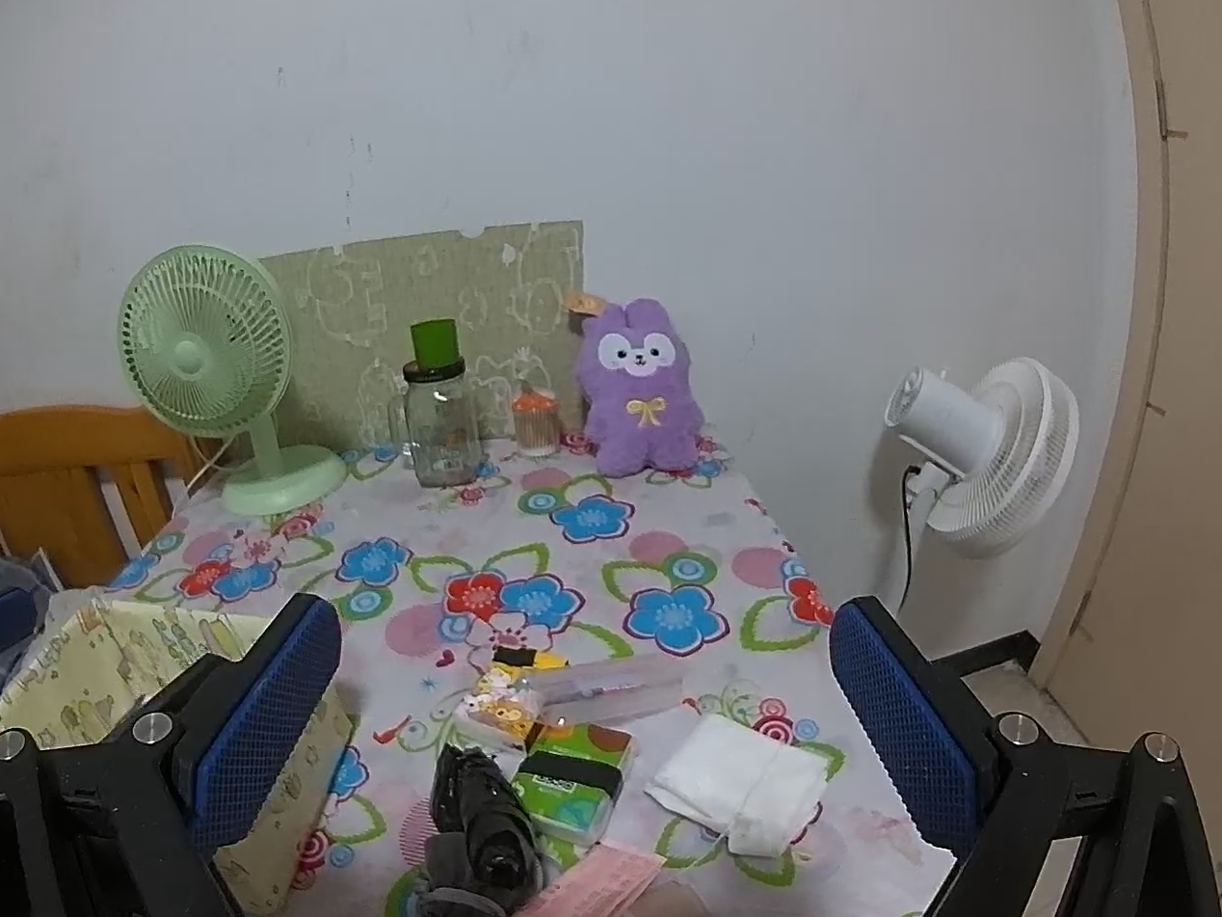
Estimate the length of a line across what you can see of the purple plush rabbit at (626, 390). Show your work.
True span ≈ 12.2 cm
Opposite edges: (587, 397), (688, 379)
Span in the image = √((688 - 587)² + (397 - 379)²) = 103 px
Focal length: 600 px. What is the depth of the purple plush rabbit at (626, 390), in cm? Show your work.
Depth = focal length × true span / span in the image = 600 × 12.2 / 103 = 71.1 cm
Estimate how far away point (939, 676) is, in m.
0.081
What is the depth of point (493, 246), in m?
0.722
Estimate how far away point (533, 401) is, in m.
0.700
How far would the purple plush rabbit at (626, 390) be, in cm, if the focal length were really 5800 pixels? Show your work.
Depth = focal length × true span / span in the image = 5800 × 12.2 / 103 = 687.0 cm
